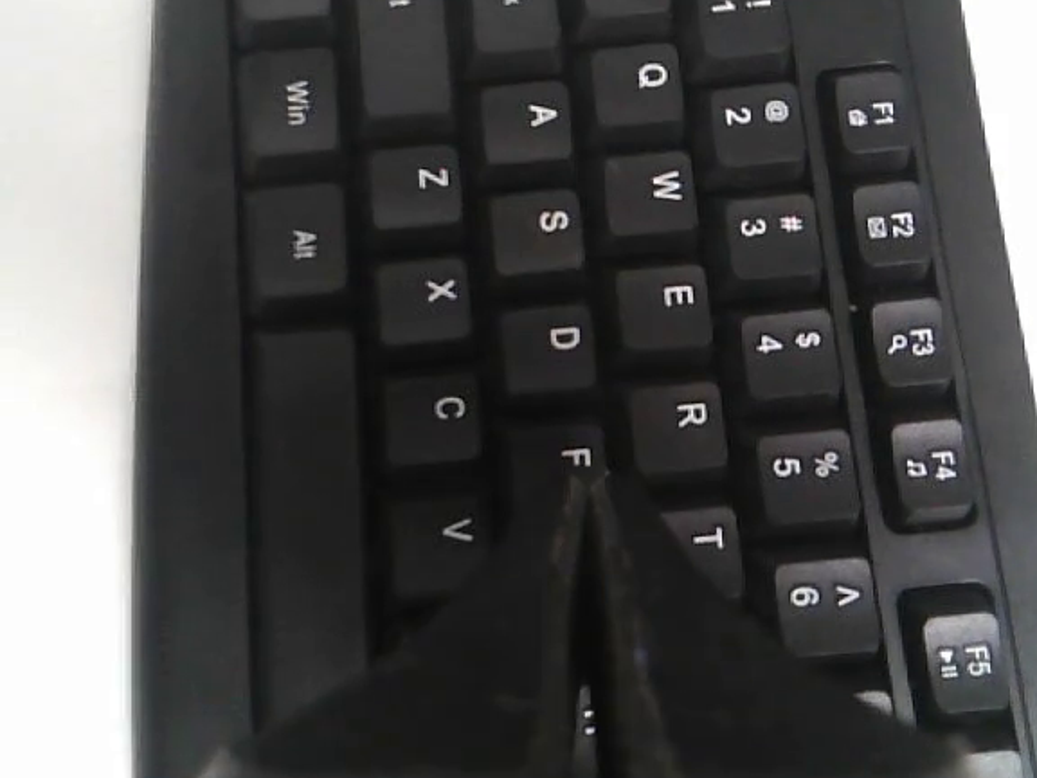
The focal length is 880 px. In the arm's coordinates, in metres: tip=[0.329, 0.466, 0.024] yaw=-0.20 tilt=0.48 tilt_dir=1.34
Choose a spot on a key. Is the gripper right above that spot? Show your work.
Key: pixel (290, 112)
Spot straight below the gripper: (582, 572)
Error right in the picture ≈ -0.048 m
Error up in the picture ≈ 0.072 m
Picture right, in the arm's axes = (cos(yaw), sin(yaw)) = (cos(-0.20), sin(-0.20)) = (0.980, -0.199)
Picture up, in the arm's axes = (-sin(yaw), cos(yaw)) = (0.199, 0.980)
Move = error right × picture right + error up × picture up = -0.048 × (0.980, -0.199) + 0.072 × (0.199, 0.980) = (-0.033, 0.080) m
Goal = tip + move = (0.329, 0.466) + (-0.033, 0.080) = (0.296, 0.546) m
Distance to move = √((-0.033)² + 0.080²) = 0.087 m
Lined up (within 0.02 m)? 0.087 ≥ 0.02, so no
